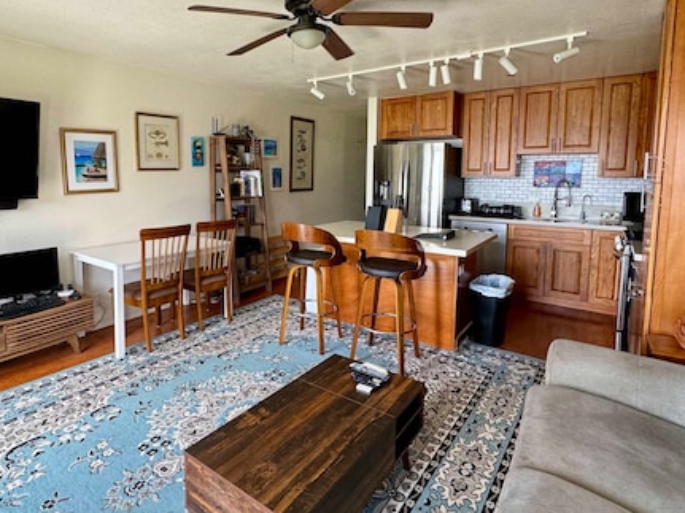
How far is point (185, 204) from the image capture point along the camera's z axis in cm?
416

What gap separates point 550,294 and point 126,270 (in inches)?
168

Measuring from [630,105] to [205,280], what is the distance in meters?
4.39

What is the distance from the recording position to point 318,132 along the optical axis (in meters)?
5.84

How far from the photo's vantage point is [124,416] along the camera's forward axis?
2308 mm

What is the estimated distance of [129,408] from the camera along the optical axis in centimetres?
238

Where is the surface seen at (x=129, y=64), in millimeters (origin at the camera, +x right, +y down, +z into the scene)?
(-1957, -1767, 3345)

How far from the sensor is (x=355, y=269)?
12.2 ft

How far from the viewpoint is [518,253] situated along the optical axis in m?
4.82

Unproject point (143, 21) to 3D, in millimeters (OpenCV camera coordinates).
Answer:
(-1304, -1544, 2372)

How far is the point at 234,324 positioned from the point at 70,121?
2.25 metres

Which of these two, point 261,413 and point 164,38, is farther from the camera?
point 164,38

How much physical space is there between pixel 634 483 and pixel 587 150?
388cm

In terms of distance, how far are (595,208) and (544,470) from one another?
4.20 meters

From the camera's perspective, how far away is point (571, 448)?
158 centimetres

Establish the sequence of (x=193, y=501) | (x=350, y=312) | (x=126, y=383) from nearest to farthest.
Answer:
1. (x=193, y=501)
2. (x=126, y=383)
3. (x=350, y=312)

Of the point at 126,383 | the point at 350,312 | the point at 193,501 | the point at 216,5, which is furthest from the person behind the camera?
the point at 350,312

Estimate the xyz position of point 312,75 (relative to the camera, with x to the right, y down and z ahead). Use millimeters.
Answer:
(-324, -1848, 3941)

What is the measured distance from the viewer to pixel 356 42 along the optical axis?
2932mm

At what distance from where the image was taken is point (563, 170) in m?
4.96

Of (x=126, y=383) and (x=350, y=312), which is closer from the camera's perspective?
(x=126, y=383)

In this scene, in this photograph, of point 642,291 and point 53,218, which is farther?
point 53,218

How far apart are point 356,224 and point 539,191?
2451mm
